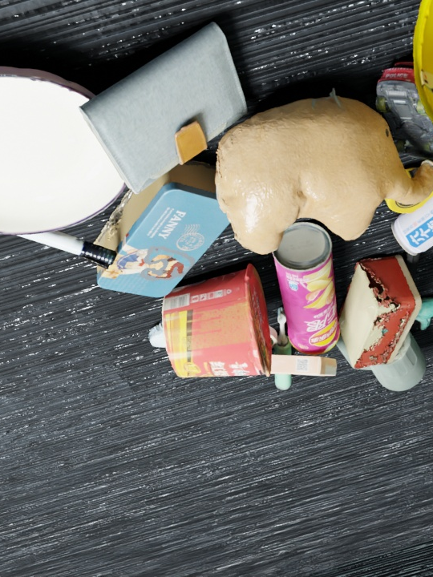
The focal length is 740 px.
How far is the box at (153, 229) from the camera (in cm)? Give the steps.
Edge pixels: (210, 167), (105, 289)
True size across the view ≈ 16.5 cm
Apparent size = √((210 - 105)² + (289 - 167)²) = 161 px
Distance from the camera = focal length × true size / apparent size = 740 × 16.5 / 161 = 75.8 cm
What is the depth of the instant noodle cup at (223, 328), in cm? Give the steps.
Edge pixels: (249, 264), (249, 375)
True size across the view ≈ 13.5 cm
Apparent size = 375 - 264 = 111 px
Distance from the camera = focal length × true size / apparent size = 740 × 13.5 / 111 = 90.0 cm
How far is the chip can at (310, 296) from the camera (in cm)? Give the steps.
Edge pixels: (300, 221), (311, 354)
True size across the view ≈ 16.7 cm
Apparent size = √((311 - 300)² + (354 - 221)²) = 133 px
Distance from the camera = focal length × true size / apparent size = 740 × 16.7 / 133 = 92.9 cm
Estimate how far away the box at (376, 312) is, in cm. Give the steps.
Edge pixels: (398, 254), (362, 369)
True size across the view ≈ 16.2 cm
Apparent size = √((398 - 362)² + (369 - 254)²) = 121 px
Distance from the camera = focal length × true size / apparent size = 740 × 16.2 / 121 = 99.1 cm
